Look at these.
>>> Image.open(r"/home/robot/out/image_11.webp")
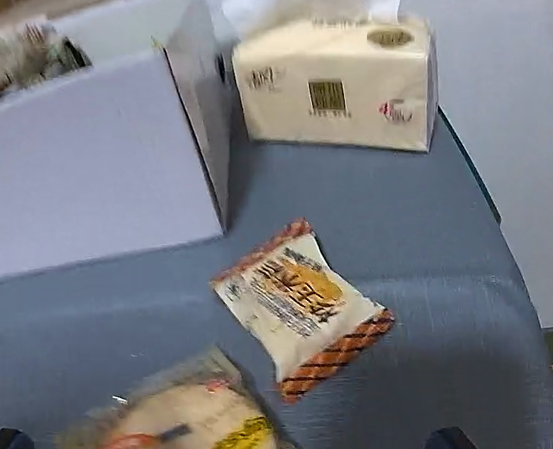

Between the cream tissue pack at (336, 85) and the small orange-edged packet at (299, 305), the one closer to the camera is the small orange-edged packet.
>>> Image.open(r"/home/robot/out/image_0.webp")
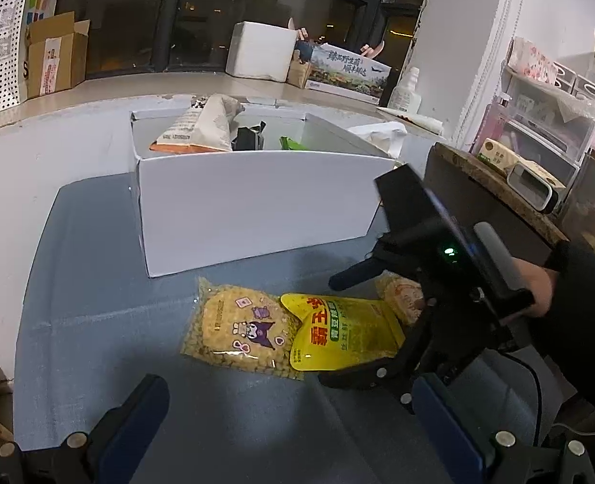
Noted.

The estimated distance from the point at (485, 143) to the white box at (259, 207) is 31 inches.
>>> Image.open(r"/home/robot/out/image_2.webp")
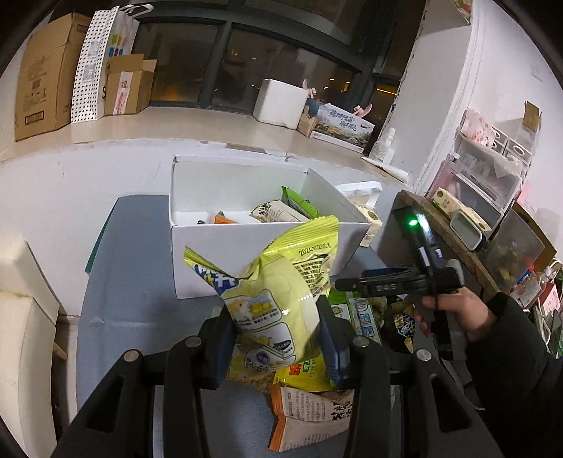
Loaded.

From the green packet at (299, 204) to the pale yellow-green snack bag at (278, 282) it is 13 inches.
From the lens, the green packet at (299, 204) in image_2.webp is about 16 inches away.
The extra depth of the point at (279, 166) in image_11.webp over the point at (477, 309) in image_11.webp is 5 inches.
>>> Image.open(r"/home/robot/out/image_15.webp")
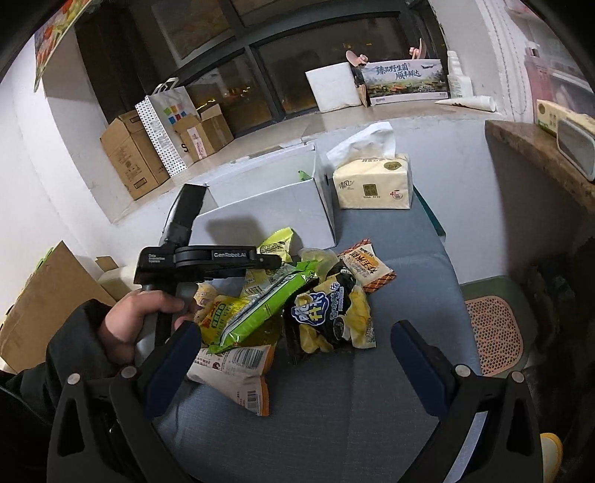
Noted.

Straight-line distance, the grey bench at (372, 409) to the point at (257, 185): 19 inches.
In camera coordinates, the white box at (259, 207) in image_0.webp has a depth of 11 inches.
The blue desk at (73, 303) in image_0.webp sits 8 inches from the camera.
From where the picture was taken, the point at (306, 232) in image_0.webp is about 13 inches away.
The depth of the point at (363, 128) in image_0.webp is 18 inches.
